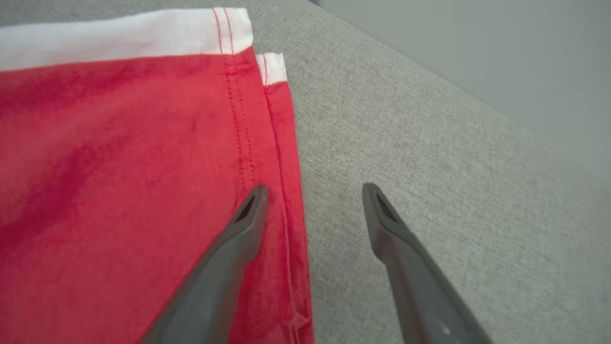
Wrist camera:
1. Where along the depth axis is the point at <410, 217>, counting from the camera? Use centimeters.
12.3
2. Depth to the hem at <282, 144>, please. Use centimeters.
11.9
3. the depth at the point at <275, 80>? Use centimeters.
12.8
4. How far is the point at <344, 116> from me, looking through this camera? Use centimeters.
13.5
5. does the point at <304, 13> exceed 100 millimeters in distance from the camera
yep
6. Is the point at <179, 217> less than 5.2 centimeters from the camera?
nope
